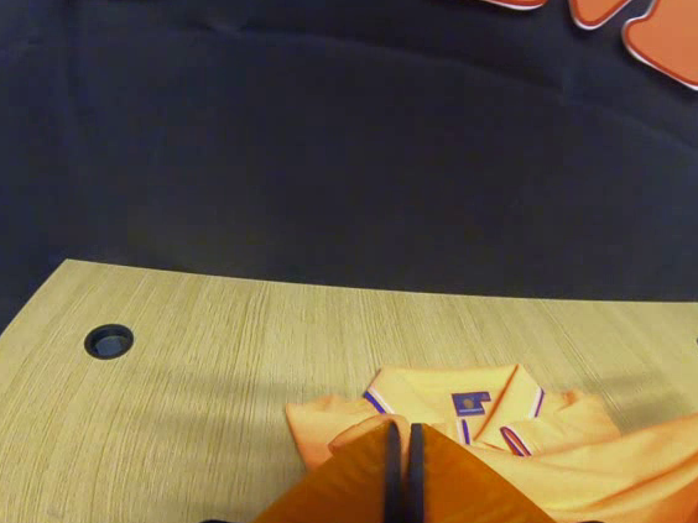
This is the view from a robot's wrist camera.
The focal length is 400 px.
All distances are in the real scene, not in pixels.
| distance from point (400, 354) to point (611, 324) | 337 mm |
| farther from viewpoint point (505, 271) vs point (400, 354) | point (505, 271) |
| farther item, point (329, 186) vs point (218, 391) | point (329, 186) |
